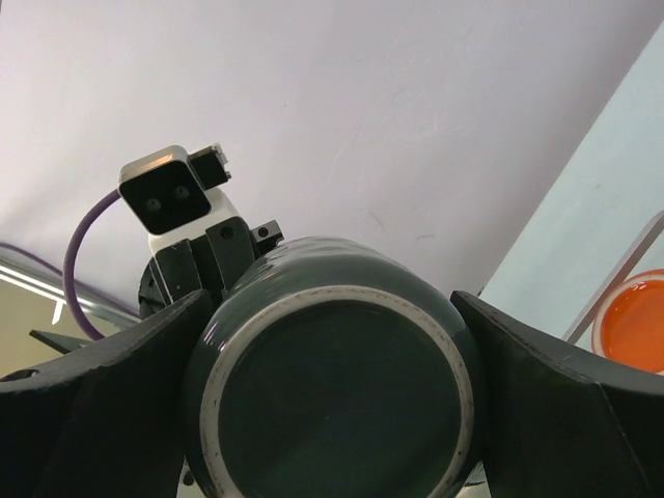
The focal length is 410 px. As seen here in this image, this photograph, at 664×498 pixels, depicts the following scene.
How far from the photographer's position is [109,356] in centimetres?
8.4

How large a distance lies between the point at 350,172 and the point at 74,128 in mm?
500

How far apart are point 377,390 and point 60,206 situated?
0.878m

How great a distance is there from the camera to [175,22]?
0.647 m

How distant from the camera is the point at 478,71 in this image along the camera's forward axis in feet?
2.139

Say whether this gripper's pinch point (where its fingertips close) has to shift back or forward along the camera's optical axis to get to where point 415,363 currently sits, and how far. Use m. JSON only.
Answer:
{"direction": "back", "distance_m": 0.054}

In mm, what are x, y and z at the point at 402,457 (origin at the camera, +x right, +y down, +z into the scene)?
(16, 49, 96)

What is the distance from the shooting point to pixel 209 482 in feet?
0.308

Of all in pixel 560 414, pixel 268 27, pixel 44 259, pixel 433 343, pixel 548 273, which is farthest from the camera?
pixel 44 259

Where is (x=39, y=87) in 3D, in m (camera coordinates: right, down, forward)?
(-0.513, -0.283, 0.694)

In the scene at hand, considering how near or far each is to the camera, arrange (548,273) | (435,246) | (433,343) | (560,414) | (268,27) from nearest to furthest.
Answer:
1. (560,414)
2. (433,343)
3. (548,273)
4. (268,27)
5. (435,246)

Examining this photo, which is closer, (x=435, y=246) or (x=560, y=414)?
(x=560, y=414)

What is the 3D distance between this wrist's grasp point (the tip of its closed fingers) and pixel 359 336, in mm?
56

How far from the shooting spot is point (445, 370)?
9.6cm

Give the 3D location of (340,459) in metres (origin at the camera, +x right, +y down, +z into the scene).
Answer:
(0.001, 0.049, 0.095)

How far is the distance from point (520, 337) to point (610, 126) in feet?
2.029

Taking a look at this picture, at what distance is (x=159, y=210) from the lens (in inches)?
9.73

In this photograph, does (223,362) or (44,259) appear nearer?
(223,362)

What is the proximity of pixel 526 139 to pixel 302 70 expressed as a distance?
0.395 metres

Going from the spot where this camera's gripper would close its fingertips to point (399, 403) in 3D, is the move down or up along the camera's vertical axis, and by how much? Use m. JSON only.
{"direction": "down", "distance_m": 0.019}

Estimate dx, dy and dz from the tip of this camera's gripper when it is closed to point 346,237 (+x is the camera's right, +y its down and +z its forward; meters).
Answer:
(0.019, -0.044, 0.620)

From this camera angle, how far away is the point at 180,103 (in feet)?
2.275

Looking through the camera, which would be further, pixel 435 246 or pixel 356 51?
pixel 435 246

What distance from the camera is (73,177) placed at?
75.2 centimetres

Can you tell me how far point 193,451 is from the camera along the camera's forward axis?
94 mm

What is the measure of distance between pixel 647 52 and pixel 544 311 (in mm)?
394

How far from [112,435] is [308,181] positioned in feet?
2.221
